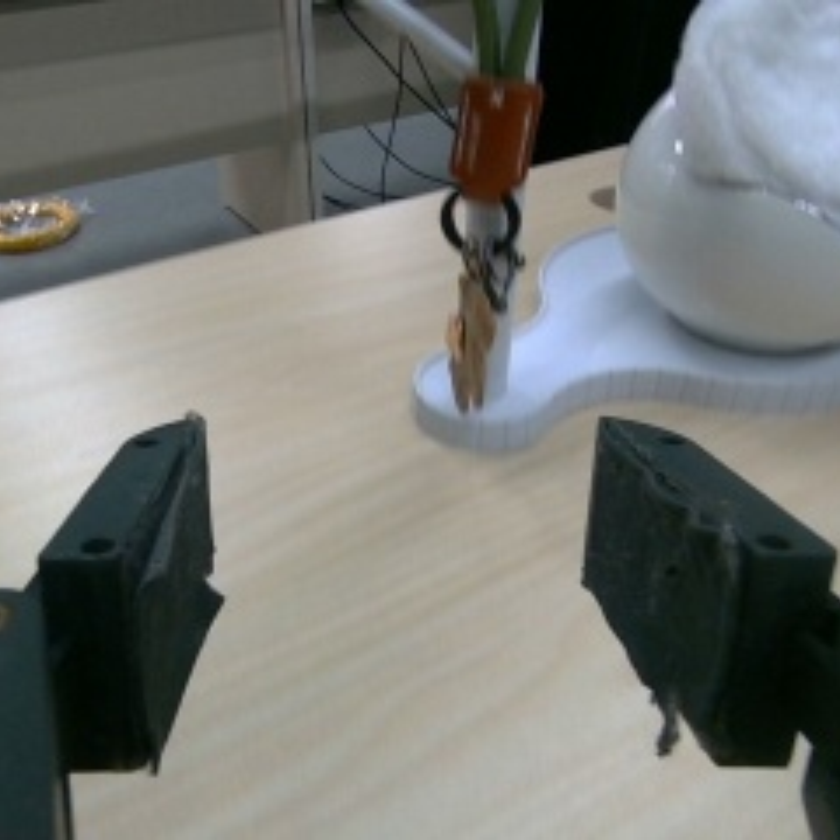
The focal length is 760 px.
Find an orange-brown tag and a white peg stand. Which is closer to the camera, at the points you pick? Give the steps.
Orange-brown tag: pixel (495, 131), depth ≈ 23.6 cm
White peg stand: pixel (603, 351), depth ≈ 32.7 cm
Compare the depths: 23.6 < 32.7
Closer to the camera: orange-brown tag
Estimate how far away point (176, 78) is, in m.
1.46
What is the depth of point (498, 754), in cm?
19.9
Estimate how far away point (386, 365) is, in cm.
34.9
